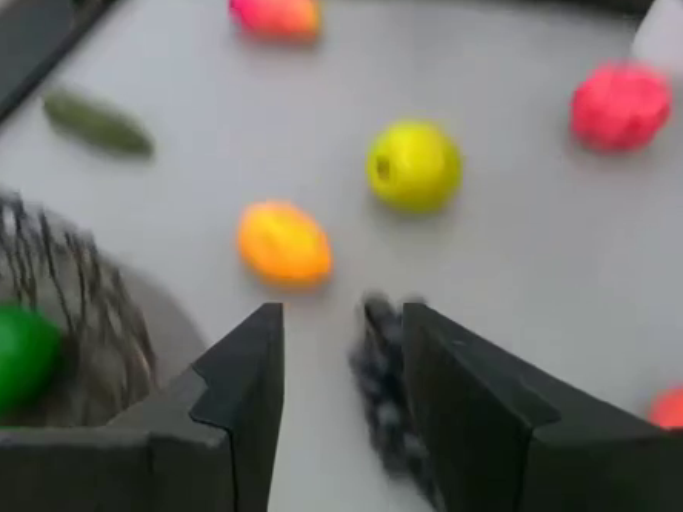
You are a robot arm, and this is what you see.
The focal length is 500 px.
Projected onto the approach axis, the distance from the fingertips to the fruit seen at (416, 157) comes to 277 millimetres.
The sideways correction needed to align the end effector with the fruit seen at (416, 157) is 80 millimetres right.
